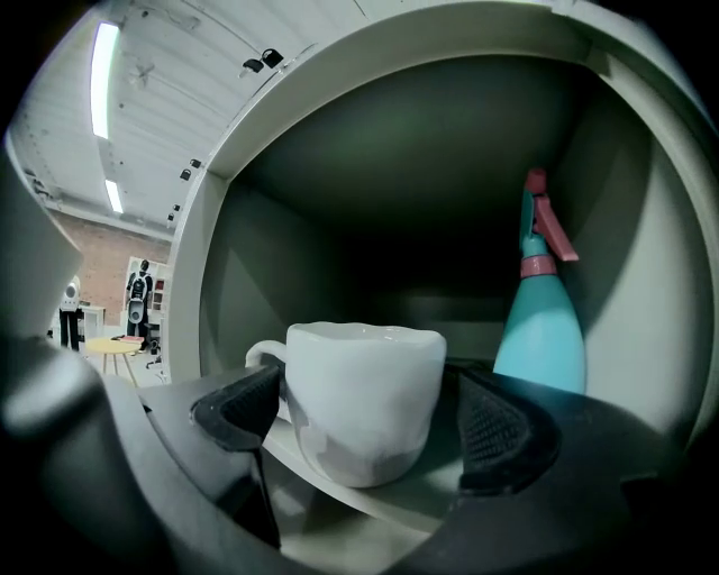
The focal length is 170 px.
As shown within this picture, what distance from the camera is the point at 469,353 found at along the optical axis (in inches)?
12.38

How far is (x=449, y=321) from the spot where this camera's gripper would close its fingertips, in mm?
316

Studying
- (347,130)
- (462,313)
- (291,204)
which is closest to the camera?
(347,130)

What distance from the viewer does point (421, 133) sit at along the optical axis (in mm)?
79

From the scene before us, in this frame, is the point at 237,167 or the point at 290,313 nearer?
the point at 237,167

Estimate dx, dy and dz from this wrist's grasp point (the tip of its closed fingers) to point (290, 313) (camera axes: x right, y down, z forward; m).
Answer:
(-0.091, -0.014, 0.117)

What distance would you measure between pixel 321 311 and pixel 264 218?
167 mm

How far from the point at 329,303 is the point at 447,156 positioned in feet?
0.868

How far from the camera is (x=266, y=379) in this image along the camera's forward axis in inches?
3.43

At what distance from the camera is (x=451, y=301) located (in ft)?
1.153

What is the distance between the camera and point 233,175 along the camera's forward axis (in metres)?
0.109

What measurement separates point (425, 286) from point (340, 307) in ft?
0.662

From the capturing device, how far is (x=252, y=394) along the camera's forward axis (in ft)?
0.232

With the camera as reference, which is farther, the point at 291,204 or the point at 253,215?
the point at 291,204

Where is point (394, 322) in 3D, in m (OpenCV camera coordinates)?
(0.082, 0.091, 0.405)

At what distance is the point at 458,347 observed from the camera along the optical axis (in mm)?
328

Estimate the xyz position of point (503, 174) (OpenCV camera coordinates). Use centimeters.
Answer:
(11.5, -9.0, 9.7)

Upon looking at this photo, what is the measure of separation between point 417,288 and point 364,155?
327 mm

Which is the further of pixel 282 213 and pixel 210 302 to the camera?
pixel 282 213

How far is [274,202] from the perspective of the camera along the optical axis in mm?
197

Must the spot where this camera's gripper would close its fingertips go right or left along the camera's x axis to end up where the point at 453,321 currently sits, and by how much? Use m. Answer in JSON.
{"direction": "right", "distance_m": 0.210}

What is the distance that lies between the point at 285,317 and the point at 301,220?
0.144 metres

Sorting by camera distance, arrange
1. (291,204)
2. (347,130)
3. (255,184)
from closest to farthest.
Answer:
1. (347,130)
2. (255,184)
3. (291,204)

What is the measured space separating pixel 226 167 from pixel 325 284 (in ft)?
0.708

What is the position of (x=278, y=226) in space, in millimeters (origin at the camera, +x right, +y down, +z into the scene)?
(-110, -79, 205)

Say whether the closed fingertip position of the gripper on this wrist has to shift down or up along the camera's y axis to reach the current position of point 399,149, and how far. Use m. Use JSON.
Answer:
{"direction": "up", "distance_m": 0.149}

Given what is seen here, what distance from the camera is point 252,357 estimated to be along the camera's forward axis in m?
0.121
